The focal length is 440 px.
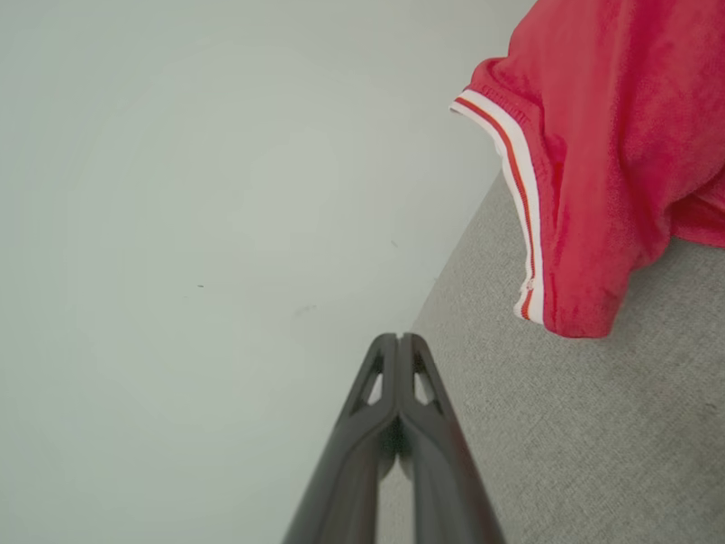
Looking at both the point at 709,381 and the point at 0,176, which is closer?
the point at 709,381

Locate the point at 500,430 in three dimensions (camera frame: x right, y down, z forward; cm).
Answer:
(7.7, 9.0, 23.8)

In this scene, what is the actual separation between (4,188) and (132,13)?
0.176 metres

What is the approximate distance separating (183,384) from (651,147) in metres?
0.444

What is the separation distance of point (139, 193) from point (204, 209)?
0.053 metres

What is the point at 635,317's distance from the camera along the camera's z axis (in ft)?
0.596

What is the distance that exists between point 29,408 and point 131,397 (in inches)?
3.93

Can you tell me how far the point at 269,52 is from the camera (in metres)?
0.357

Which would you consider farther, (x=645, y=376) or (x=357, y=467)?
(x=645, y=376)

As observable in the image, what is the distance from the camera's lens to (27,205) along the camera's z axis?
15.01 inches

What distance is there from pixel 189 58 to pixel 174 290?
7.66 inches

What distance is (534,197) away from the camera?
171 millimetres

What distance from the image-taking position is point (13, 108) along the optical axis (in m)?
0.362

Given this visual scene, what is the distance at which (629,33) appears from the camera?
12.2cm

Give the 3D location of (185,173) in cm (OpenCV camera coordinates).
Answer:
(-14.4, -8.0, 37.8)

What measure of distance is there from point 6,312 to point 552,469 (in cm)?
46.1

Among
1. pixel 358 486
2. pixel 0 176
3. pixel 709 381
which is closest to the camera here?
pixel 358 486

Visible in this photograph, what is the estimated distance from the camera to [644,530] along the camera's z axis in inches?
5.55

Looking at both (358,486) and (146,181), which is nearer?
(358,486)

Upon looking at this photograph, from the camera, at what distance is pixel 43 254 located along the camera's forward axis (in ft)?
1.297

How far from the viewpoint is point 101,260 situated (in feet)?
1.311

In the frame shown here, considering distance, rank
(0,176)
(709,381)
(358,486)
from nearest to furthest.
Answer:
(358,486)
(709,381)
(0,176)

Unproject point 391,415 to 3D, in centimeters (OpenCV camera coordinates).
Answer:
(0.5, 2.5, 7.6)
